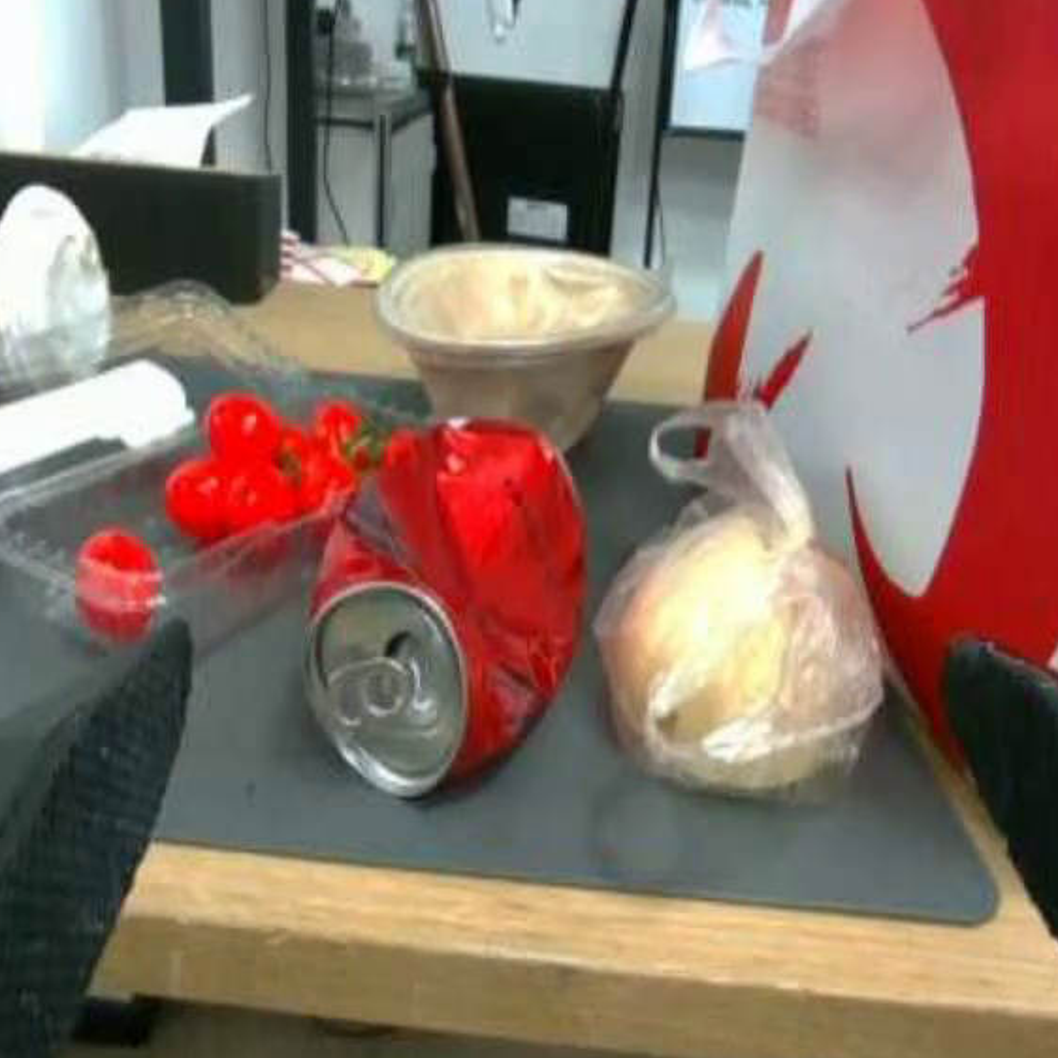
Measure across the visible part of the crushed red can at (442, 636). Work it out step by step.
True size ≈ 11.7 cm
Edges: (422, 792), (471, 421)
Size in pixels = √((471 - 422)² + (792 - 421)²) = 374 px
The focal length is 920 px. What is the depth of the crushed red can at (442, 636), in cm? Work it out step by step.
Distance = focal length · true size / size in pixels = 920 · 11.7 / 374 = 28.8 cm
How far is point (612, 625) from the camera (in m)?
0.309
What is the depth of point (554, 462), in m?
0.351
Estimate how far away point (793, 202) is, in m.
0.376
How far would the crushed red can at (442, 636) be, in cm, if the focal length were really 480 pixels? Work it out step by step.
Distance = focal length · true size / size in pixels = 480 · 11.7 / 374 = 15.0 cm
